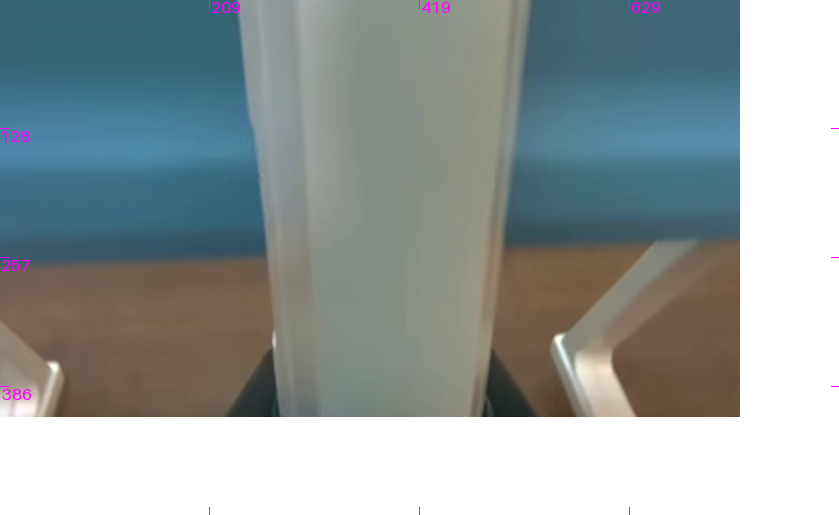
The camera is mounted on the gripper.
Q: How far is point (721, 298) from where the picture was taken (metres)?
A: ~0.384 m
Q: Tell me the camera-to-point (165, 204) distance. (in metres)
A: ~0.099 m
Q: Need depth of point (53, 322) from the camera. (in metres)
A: ~0.342 m
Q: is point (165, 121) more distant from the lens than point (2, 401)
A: no
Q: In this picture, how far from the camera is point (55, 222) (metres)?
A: ~0.098 m
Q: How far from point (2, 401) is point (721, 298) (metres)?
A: ~0.415 m
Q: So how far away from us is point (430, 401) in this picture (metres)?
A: ~0.063 m
